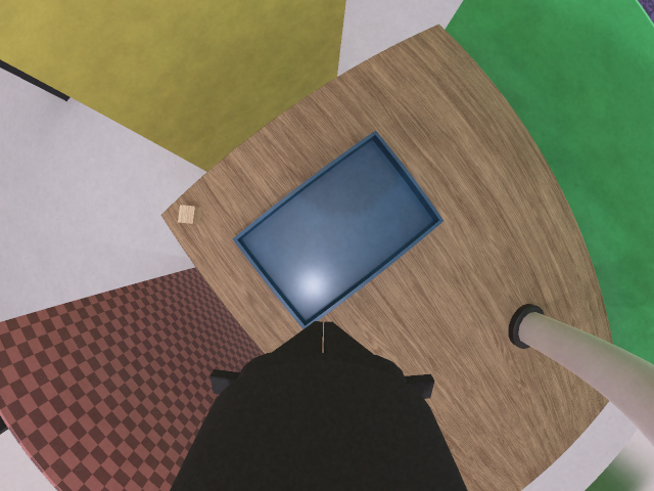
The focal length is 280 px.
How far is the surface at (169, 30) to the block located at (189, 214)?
Roughly 37.8 cm
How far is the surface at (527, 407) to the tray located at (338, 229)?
Roughly 60.7 cm
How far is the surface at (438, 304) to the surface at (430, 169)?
Roughly 23.0 cm
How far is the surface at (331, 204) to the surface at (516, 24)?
Roughly 51.0 cm
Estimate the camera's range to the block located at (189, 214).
Roughly 41.1 cm
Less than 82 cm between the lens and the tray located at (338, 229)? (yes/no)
Yes
